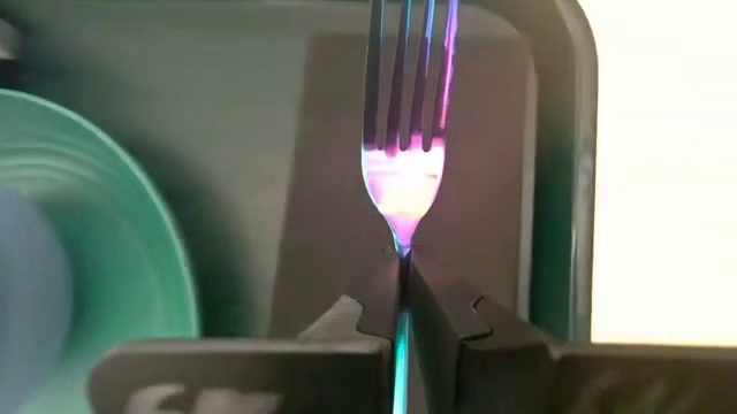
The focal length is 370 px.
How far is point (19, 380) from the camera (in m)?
0.156
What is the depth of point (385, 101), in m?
0.119
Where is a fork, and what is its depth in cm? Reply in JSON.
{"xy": [405, 150], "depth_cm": 11.6}
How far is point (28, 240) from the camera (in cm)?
15.7
